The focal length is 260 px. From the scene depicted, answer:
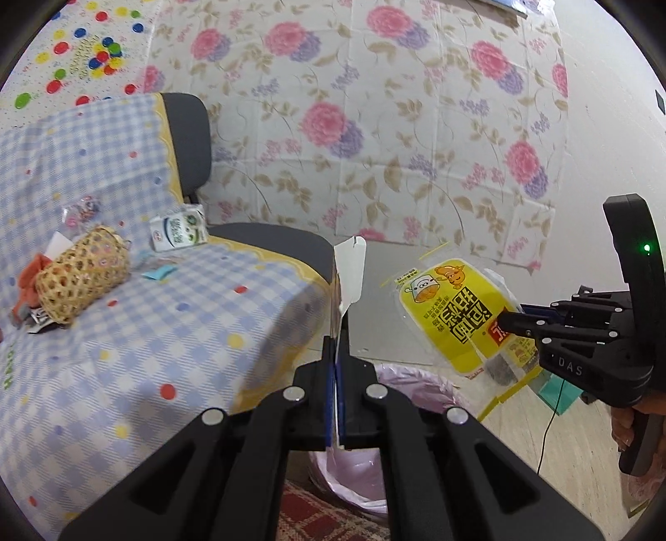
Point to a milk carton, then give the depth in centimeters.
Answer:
(179,228), 40.5 centimeters

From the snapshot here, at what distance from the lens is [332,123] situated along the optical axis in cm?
51.1

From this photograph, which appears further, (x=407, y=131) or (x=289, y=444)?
(x=407, y=131)

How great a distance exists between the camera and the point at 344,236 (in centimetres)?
64.0

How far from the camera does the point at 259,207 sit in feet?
2.10

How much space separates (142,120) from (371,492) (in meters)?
0.81

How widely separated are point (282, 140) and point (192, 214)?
0.30 meters

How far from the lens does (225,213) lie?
2.187ft

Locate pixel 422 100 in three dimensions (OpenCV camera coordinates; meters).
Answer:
(0.203, -0.405, 0.446)

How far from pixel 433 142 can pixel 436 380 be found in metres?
0.50

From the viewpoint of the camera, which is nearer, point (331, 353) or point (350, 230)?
point (331, 353)

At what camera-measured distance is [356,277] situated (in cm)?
12.6

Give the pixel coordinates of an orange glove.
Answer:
[27, 287]

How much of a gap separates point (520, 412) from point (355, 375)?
87.8 centimetres

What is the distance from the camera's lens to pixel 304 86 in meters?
0.47

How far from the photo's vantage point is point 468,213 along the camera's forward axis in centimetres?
55.0

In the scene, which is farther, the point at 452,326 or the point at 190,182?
the point at 190,182

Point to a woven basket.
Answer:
(81, 279)

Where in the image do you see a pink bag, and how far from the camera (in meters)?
(416, 383), 0.425 meters

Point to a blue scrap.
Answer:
[160, 273]

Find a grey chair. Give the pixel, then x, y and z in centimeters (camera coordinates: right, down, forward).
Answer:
(271, 241), at (-10.1, -6.4, 41.2)

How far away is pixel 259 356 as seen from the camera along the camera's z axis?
0.794 ft

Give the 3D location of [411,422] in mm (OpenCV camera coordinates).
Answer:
(22, 40, 62)
